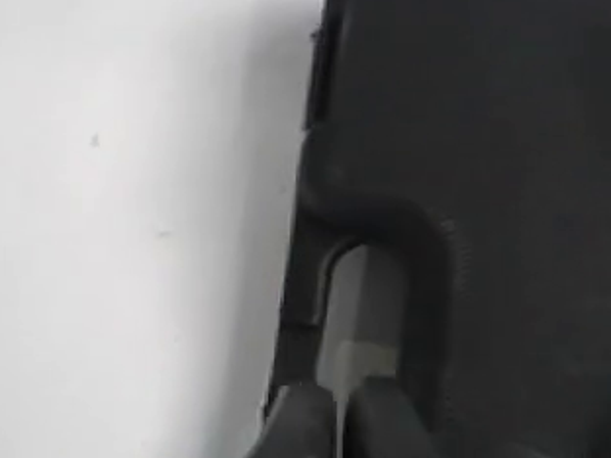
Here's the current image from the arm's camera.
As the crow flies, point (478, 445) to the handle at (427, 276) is 0.048m.
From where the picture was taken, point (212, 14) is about 0.342m away.
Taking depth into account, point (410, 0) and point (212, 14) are 0.089m apart.
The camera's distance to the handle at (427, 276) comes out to 0.269m.
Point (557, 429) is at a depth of 0.253m.
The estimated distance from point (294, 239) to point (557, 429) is 0.094m.
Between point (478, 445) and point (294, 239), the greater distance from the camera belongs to point (294, 239).
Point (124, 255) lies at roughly 0.333m from the camera.
